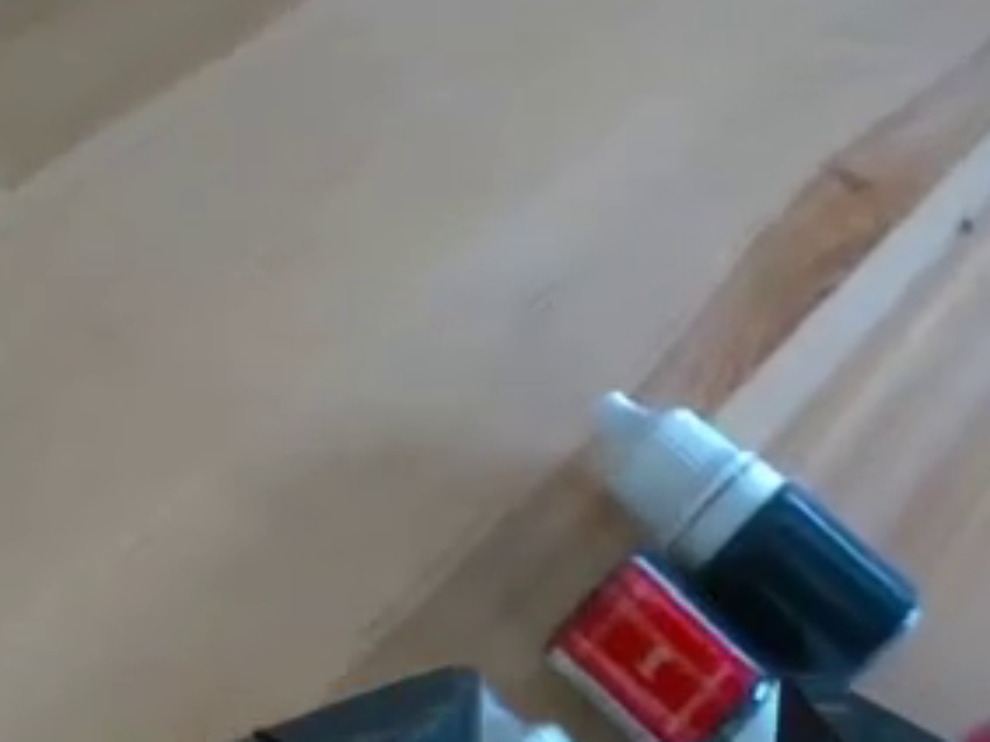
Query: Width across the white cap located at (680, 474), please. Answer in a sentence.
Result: The real-world width of the white cap located at (680, 474) is close to 15 mm.
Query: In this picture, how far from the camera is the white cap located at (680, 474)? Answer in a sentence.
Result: The estimated depth of the white cap located at (680, 474) from the camera is 144 mm.
